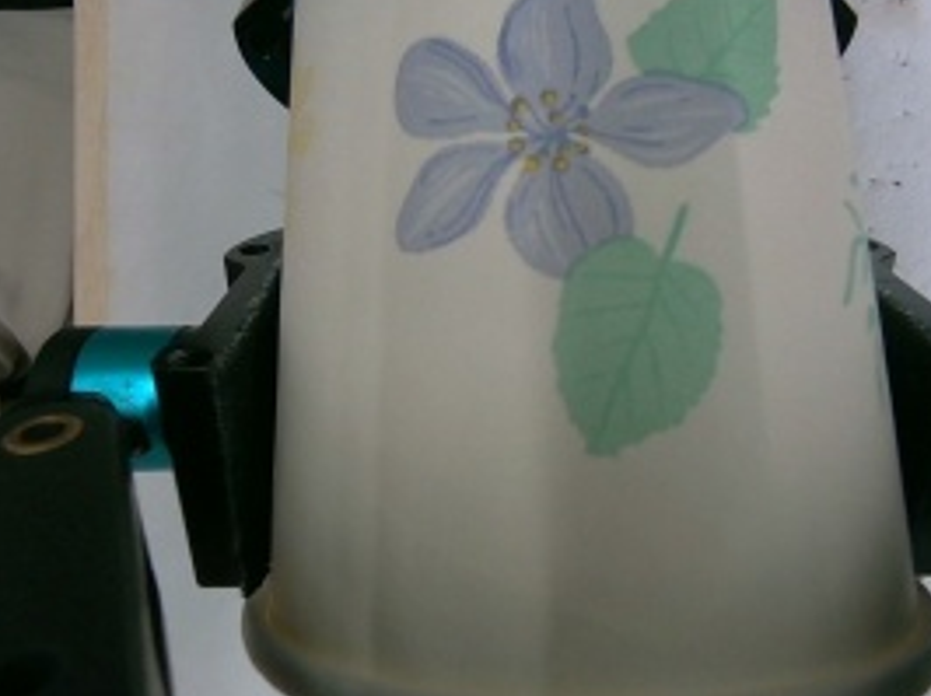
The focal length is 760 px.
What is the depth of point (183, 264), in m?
0.19
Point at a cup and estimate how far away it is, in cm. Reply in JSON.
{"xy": [572, 334], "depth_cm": 5.4}
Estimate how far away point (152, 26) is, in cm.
20.1
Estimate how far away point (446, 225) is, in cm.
5.6
